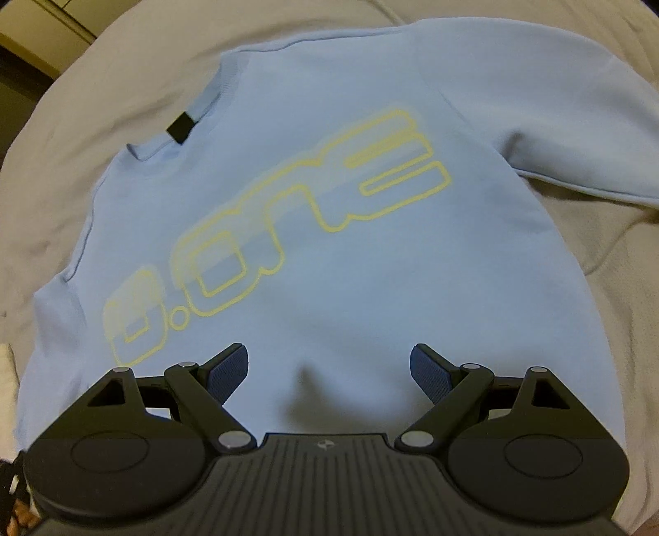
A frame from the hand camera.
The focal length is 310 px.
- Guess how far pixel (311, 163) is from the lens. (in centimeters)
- About 22.3 centimeters from the camera.
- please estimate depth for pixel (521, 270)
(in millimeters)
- 171 millimeters or so.
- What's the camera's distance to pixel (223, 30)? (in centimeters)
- 27.8 centimeters or so.
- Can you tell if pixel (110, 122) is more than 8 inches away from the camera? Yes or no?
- Yes.
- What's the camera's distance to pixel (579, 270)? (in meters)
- Approximately 0.161 meters.
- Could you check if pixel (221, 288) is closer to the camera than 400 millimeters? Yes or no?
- Yes.
